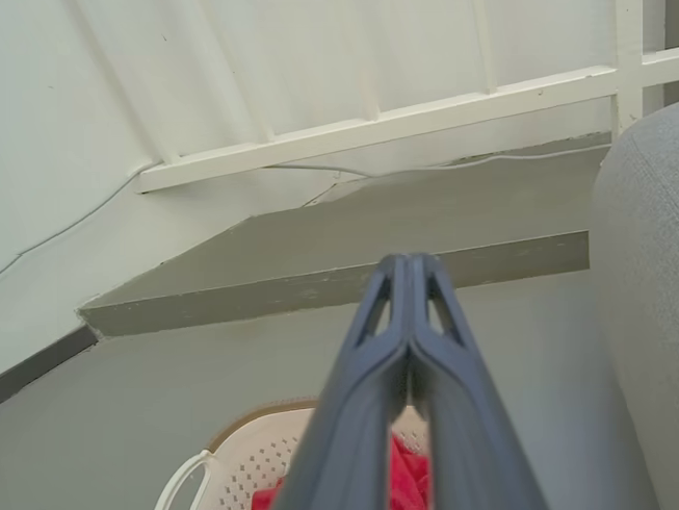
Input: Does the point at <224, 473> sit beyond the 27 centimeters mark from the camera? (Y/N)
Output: Y
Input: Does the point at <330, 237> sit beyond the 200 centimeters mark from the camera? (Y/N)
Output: N
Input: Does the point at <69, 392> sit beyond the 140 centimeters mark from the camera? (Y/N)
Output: N
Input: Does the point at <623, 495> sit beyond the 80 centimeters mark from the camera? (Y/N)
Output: N
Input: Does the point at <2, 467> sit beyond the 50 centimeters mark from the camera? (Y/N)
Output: Y
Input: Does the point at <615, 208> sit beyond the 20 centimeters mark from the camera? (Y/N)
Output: Y
